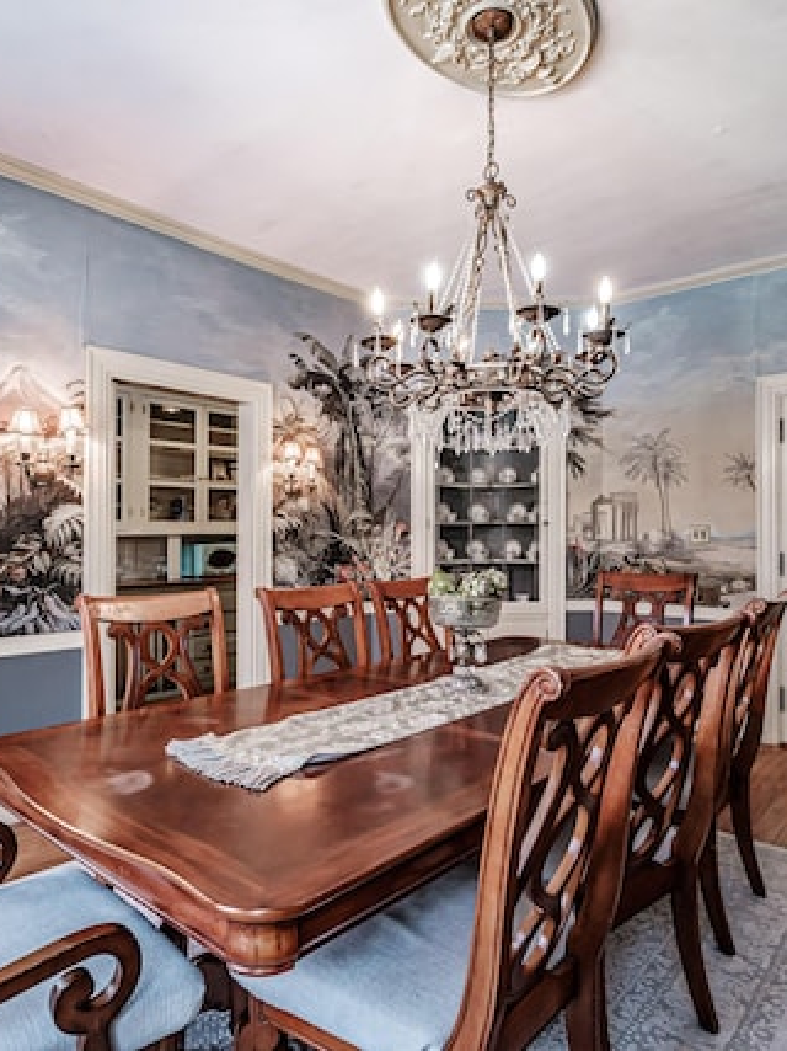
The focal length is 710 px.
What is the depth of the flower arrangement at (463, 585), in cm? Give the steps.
Endpoints: (428, 583), (508, 583)
Real size ≈ 26.7 cm
Size in the image = 508 - 428 = 80 px
Distance = focal length · real size / size in the image = 710 · 26.7 / 80 = 237.0 cm
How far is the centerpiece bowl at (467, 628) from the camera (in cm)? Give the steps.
Endpoints: (468, 571), (468, 690)
Real size ≈ 39.3 cm
Size in the image = 690 - 571 = 119 px
Distance = focal length · real size / size in the image = 710 · 39.3 / 119 = 234.5 cm
